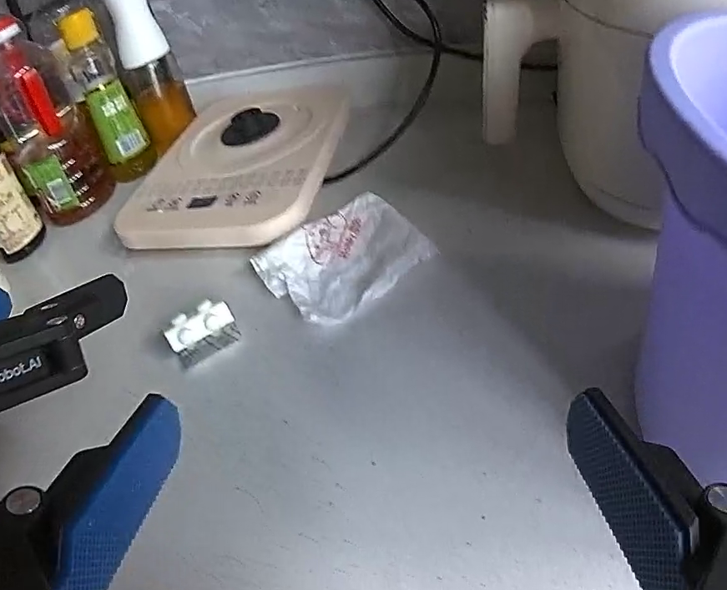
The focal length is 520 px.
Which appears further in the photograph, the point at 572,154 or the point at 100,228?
the point at 100,228

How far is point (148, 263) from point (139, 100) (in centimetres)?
19.5

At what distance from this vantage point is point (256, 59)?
487 mm

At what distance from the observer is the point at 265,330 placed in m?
0.305

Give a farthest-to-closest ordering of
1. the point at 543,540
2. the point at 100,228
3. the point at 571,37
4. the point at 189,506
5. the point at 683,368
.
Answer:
the point at 100,228 → the point at 571,37 → the point at 189,506 → the point at 543,540 → the point at 683,368

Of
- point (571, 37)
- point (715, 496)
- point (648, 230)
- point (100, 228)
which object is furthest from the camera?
point (100, 228)

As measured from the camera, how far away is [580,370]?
24.4 centimetres

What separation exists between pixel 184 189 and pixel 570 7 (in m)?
0.314

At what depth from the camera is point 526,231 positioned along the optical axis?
0.320 m

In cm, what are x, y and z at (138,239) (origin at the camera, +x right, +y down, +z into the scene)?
(-17.2, -4.0, 36.5)

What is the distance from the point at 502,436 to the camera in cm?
22.9

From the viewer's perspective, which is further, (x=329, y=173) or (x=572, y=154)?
(x=329, y=173)

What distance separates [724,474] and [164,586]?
9.45 inches

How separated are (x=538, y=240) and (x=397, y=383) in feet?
0.437

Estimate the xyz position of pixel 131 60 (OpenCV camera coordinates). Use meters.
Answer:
(-0.228, -0.223, 0.424)

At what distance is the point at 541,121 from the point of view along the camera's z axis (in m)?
0.410

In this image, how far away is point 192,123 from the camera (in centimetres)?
48.2

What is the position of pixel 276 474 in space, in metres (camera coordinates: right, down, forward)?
(-0.042, 0.088, 0.239)

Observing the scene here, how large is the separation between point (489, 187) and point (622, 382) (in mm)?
181

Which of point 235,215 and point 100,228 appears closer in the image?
point 235,215

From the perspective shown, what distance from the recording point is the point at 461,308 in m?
0.288

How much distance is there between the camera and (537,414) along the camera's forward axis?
0.765 ft

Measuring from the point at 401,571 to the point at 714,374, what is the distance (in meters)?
0.145
